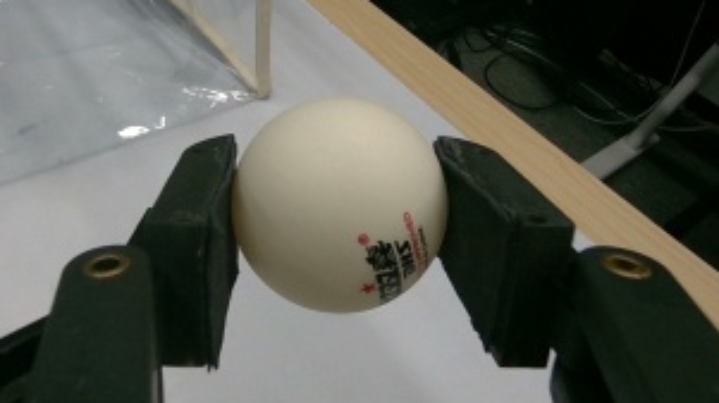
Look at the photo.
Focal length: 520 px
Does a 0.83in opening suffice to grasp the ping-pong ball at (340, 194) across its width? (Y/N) N.
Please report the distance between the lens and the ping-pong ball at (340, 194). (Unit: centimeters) The distance from the camera to the ping-pong ball at (340, 194) is 8.1cm.
